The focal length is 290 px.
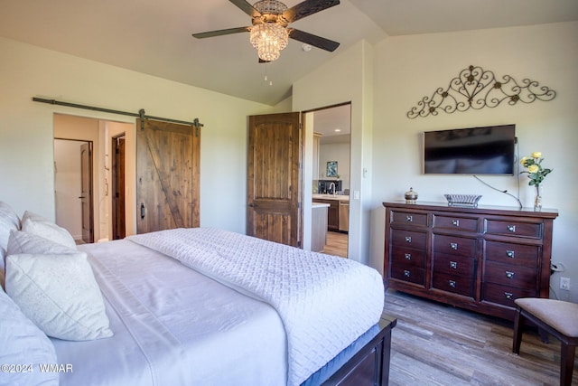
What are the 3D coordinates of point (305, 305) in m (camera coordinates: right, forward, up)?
(0.07, 1.28, -0.50)

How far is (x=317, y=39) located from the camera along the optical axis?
225cm

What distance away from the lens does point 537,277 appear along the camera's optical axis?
8.15 ft

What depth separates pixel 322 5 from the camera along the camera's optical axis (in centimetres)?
188

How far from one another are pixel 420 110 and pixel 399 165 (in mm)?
705

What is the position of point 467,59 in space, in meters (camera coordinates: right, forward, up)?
(1.96, 3.16, 1.47)

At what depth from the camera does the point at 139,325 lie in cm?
108

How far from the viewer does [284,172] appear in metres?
4.29

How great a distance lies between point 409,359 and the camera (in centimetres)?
219

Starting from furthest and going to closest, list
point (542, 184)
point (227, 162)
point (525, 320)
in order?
point (227, 162) → point (542, 184) → point (525, 320)

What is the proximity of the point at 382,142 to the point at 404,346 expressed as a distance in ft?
8.02

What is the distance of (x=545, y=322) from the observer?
197cm

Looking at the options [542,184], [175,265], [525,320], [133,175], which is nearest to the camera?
[175,265]

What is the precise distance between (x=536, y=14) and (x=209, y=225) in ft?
14.7

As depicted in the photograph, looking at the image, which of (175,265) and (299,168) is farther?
(299,168)

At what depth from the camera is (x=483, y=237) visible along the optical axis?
2.72 m

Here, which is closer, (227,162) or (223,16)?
(223,16)

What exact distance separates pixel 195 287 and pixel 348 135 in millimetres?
6701

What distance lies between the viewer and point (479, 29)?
3.05m

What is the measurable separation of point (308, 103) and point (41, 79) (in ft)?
10.1

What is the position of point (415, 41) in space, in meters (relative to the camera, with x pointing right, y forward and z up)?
(1.54, 3.49, 1.84)

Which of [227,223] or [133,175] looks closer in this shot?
[133,175]

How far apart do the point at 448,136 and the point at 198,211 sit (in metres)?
3.40
